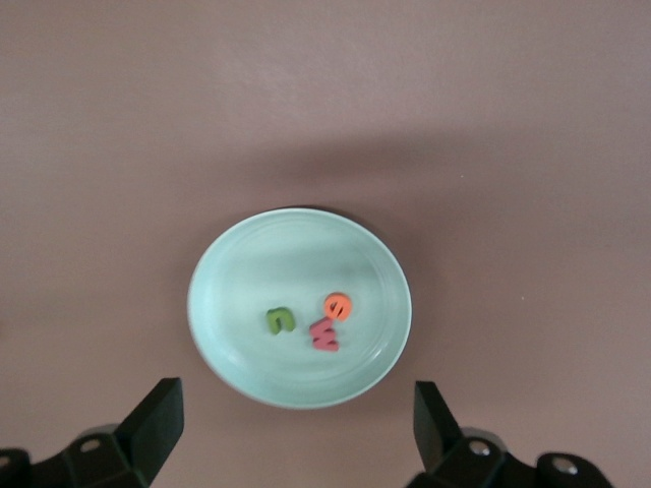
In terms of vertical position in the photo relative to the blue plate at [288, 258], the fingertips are further down.
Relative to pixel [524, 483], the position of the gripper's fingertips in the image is higher.
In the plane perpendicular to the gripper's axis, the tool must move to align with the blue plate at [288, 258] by 0.023 meters left and 0.025 meters up.
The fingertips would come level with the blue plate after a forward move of 0.197 meters.
